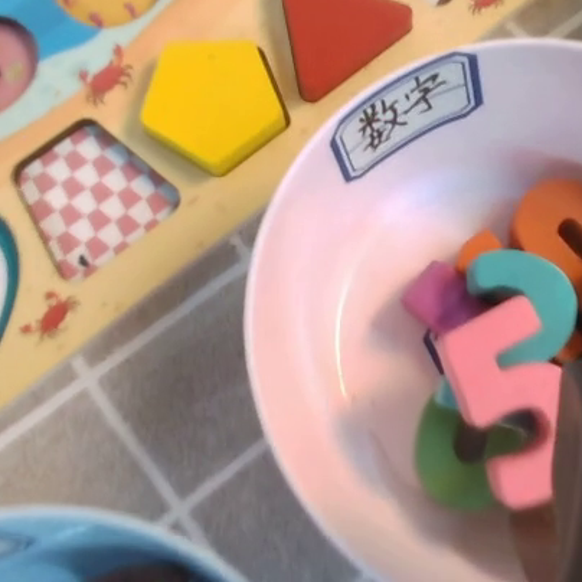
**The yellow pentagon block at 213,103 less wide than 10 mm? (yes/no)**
No

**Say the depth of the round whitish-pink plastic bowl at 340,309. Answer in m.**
0.220 m

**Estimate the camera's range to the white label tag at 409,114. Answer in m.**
0.203 m

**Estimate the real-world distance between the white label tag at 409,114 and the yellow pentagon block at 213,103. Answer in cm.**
5.6 cm

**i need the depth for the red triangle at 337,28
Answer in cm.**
23.7 cm

